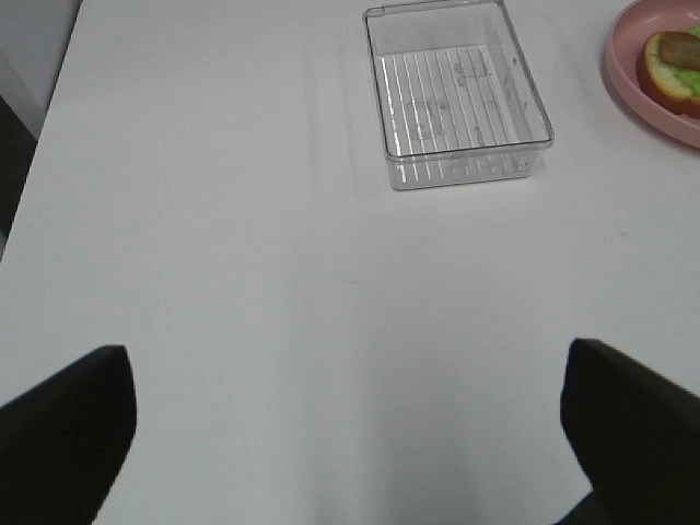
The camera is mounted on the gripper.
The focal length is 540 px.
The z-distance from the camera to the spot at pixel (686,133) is 0.45 m.
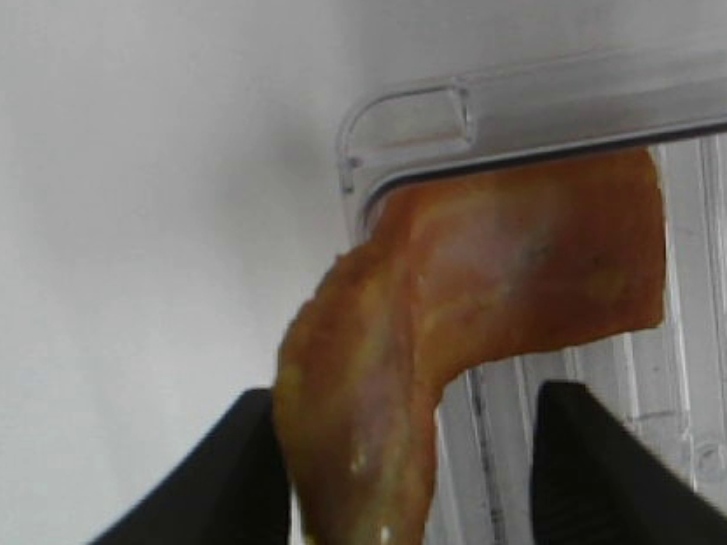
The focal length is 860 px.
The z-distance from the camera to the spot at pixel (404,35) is 0.17 m.
